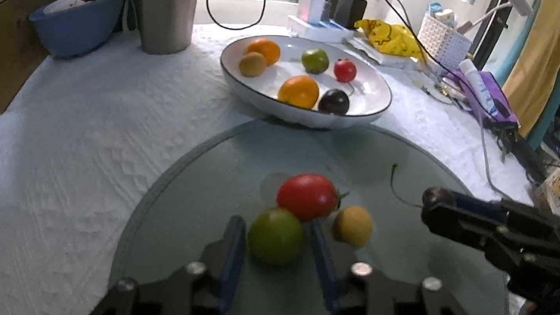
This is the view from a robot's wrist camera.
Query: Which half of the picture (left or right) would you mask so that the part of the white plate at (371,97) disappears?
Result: Right.
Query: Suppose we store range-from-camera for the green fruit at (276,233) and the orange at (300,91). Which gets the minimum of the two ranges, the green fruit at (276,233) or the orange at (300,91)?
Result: The green fruit.
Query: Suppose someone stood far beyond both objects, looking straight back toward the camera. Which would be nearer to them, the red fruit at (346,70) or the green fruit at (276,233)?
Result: The red fruit.
